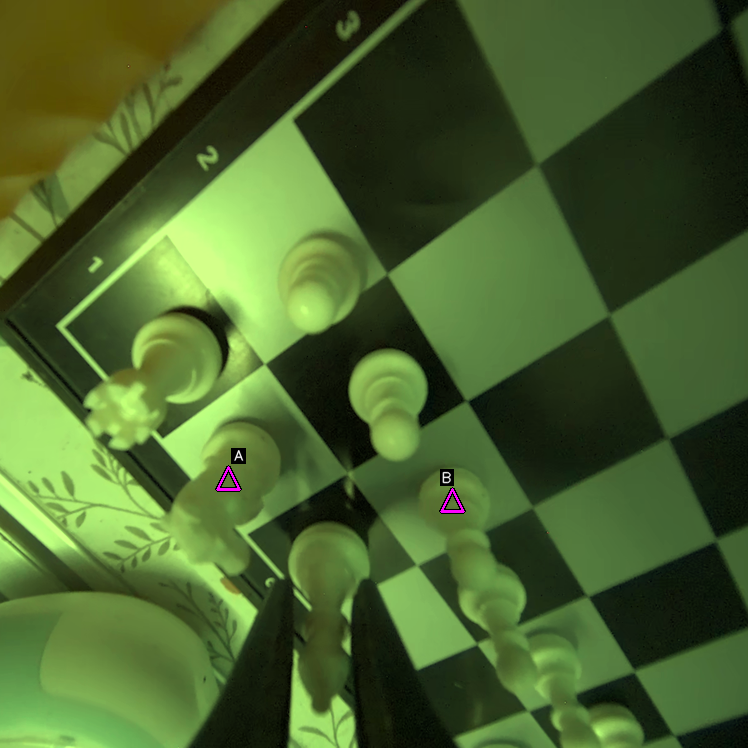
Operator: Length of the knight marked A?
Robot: 2.9 centimetres
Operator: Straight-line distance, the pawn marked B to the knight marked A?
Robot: 4.8 centimetres
